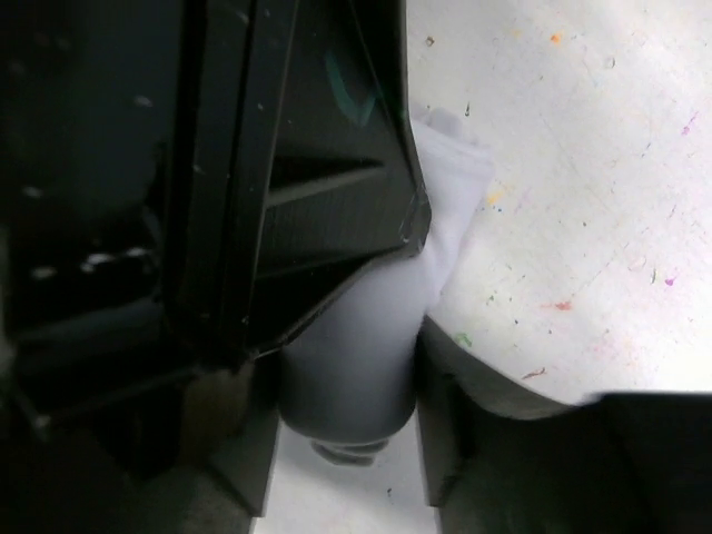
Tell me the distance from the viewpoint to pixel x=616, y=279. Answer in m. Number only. 0.159
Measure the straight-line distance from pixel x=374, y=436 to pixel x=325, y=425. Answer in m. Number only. 0.014
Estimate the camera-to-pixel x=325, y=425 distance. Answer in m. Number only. 0.113
